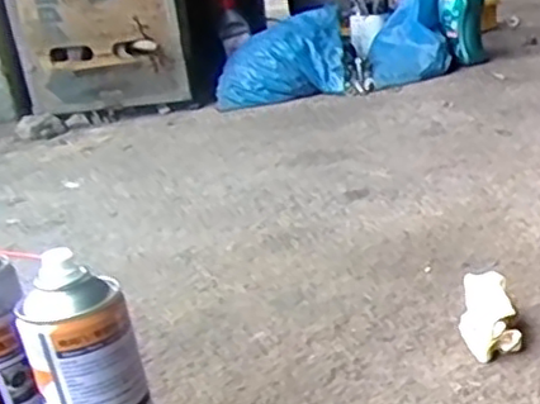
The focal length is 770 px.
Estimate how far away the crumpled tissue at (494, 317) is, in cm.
68.6
